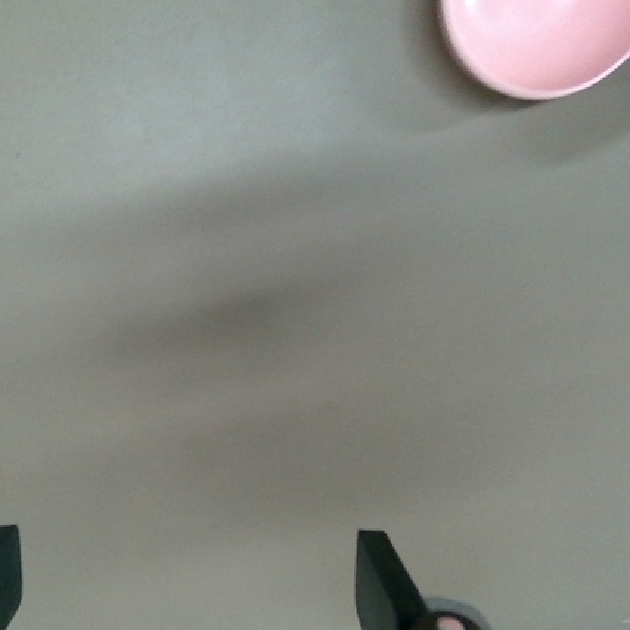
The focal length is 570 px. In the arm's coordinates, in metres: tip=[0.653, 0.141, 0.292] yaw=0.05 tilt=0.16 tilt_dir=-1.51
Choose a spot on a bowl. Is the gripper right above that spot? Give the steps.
Bowl: pixel (533, 36)
Going straight down, the gripper lands at: (212, 306)
Error right in the picture ≈ 0.220 m
Error up in the picture ≈ 0.187 m
Picture right, in the arm's axes = (cos(yaw), sin(yaw)) = (cos(0.05), sin(0.05)) = (0.999, 0.050)
Picture up, in the arm's axes = (-sin(yaw), cos(yaw)) = (-0.050, 0.999)
Move = error right · picture right + error up · picture up = 0.220 · (0.999, 0.050) + 0.187 · (-0.050, 0.999) = (0.210, 0.198) m
Target = tip + move = (0.653, 0.141) + (0.210, 0.198) = (0.863, 0.339) m
Length of the move = √(0.210² + 0.198²) = 0.289 m
Lined up (within 0.02 m)? 0.289 ≥ 0.02, so no
